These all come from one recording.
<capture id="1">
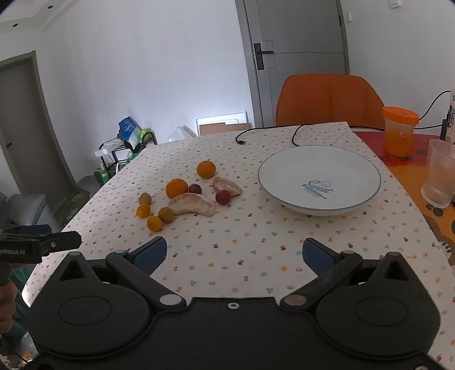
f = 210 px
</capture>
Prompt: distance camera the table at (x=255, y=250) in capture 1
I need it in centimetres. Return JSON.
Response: {"estimate_cm": 26}

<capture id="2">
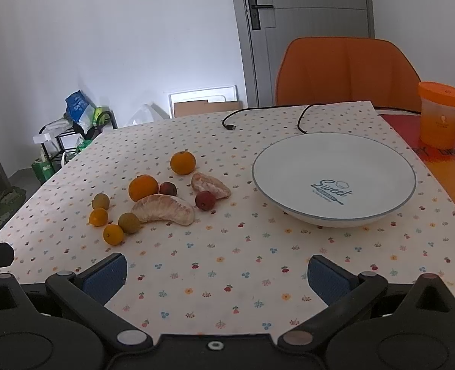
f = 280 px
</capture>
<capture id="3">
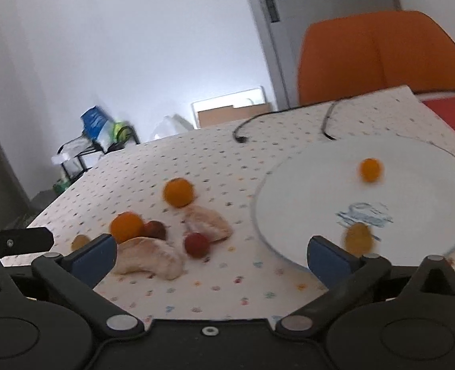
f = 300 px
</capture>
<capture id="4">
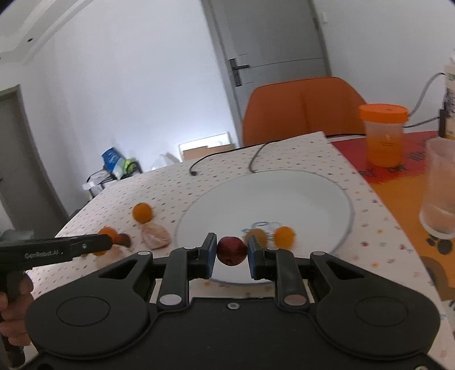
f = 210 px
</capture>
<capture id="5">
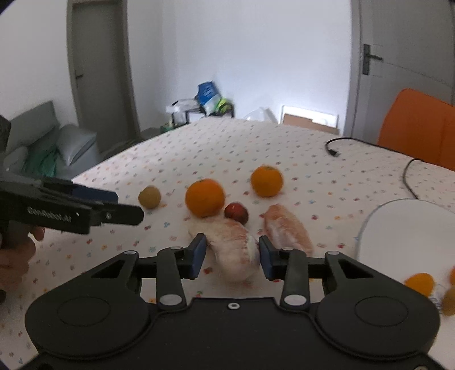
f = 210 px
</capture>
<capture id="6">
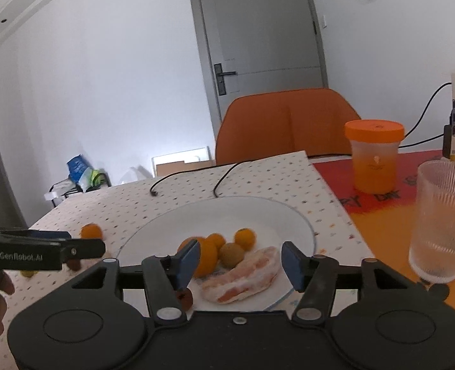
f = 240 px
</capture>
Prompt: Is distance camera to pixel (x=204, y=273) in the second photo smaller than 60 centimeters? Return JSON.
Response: {"estimate": true}

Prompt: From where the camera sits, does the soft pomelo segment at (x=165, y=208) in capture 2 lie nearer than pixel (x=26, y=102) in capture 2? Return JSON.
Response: {"estimate": true}

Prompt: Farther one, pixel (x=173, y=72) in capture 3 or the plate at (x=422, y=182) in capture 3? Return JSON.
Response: {"estimate": "pixel (x=173, y=72) in capture 3"}

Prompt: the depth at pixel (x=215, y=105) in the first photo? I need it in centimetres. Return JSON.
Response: {"estimate_cm": 179}

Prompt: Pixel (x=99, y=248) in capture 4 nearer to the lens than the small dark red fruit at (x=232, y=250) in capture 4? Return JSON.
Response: {"estimate": false}

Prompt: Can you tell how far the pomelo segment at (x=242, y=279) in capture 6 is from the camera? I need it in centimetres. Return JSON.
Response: {"estimate_cm": 20}

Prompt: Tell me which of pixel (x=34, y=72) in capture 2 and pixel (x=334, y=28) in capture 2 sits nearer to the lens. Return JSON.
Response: {"estimate": "pixel (x=334, y=28) in capture 2"}

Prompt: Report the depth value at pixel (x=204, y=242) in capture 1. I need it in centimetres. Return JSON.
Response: {"estimate_cm": 28}

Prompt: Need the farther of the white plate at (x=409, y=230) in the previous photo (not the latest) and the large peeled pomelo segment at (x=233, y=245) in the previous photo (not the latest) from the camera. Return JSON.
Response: {"estimate": "white plate"}

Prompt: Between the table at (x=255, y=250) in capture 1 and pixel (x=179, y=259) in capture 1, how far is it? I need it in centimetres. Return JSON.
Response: {"estimate_cm": 10}

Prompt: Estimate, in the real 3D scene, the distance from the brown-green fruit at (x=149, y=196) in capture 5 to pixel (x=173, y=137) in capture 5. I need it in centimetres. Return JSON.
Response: {"estimate_cm": 25}

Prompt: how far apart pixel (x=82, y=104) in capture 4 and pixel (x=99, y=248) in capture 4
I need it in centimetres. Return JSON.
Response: {"estimate_cm": 230}

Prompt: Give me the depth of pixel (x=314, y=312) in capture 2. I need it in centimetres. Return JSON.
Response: {"estimate_cm": 21}

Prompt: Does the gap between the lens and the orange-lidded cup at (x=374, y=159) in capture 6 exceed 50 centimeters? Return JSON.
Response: {"estimate": false}

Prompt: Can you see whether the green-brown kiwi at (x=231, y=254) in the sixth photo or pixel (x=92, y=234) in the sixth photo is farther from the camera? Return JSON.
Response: {"estimate": "pixel (x=92, y=234) in the sixth photo"}

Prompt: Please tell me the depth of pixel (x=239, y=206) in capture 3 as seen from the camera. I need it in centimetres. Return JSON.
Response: {"estimate_cm": 34}

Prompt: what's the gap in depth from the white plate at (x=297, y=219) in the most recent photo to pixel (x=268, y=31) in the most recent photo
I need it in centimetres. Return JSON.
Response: {"estimate_cm": 118}

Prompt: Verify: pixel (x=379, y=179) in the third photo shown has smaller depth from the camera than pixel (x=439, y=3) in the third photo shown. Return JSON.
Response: {"estimate": true}

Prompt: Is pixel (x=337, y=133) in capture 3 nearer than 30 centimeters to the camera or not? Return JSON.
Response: {"estimate": false}

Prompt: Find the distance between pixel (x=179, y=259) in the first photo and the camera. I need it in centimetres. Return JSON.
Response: {"estimate_cm": 26}

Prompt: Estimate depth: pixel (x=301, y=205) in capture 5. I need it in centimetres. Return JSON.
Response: {"estimate_cm": 24}

